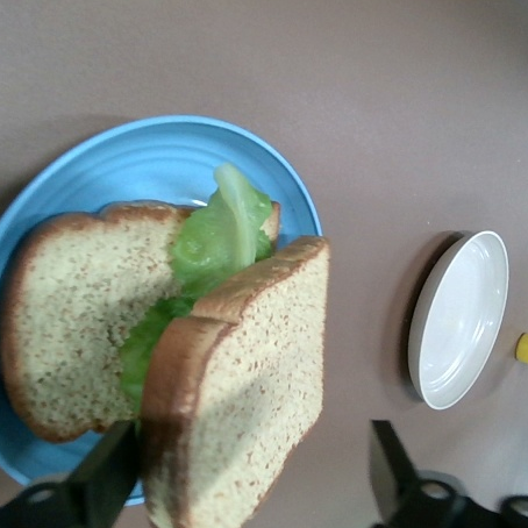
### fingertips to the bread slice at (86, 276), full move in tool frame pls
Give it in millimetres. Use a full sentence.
My fingers reach the bread slice at (86, 276) once I move 73 millimeters to the left, 55 millimeters up and 32 millimeters forward.

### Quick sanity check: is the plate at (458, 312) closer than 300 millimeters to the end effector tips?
Nope

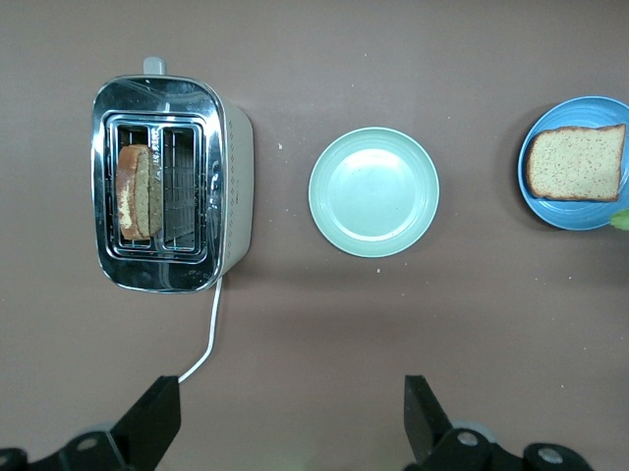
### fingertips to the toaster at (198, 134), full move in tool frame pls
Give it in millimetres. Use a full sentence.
My fingers reach the toaster at (198, 134) once I move 122 millimeters to the left, 155 millimeters up and 269 millimeters forward.

